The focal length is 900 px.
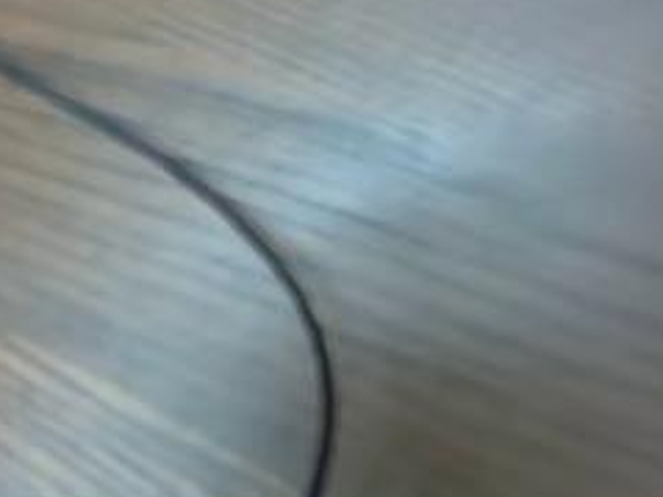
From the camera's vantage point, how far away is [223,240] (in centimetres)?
31.0

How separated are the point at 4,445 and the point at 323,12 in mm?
192

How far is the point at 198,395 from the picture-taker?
31.1cm

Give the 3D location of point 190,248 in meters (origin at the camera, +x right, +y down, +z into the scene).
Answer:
(-0.050, 0.000, 0.311)

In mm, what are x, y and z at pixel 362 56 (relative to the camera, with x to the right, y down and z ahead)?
(8, -63, 307)

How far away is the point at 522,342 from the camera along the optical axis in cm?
30.5

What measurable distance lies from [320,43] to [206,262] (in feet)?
0.272

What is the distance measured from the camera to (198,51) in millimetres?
310

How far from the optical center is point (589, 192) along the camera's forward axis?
0.303 meters

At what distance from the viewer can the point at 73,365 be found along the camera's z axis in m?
0.314

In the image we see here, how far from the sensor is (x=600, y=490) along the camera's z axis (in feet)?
0.997

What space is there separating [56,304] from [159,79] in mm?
88

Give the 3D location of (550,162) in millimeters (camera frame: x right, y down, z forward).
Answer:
(67, -27, 304)

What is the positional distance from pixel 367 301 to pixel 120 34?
0.414 ft

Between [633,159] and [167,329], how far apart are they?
0.159 meters

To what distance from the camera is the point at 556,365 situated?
304mm

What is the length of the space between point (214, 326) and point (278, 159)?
61 millimetres

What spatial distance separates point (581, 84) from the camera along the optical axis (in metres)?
0.303
